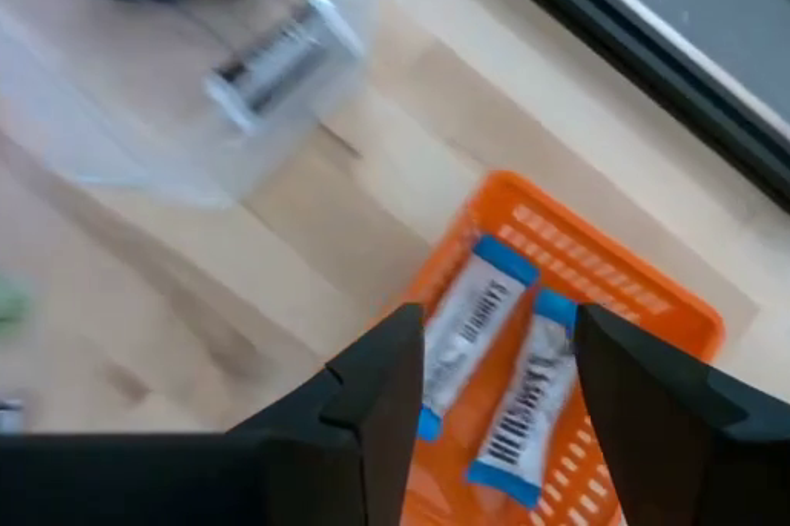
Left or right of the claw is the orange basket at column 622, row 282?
Right.
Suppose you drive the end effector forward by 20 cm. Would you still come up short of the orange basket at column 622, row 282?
Nope.
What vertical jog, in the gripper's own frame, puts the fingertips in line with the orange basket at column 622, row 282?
3.3 cm down.
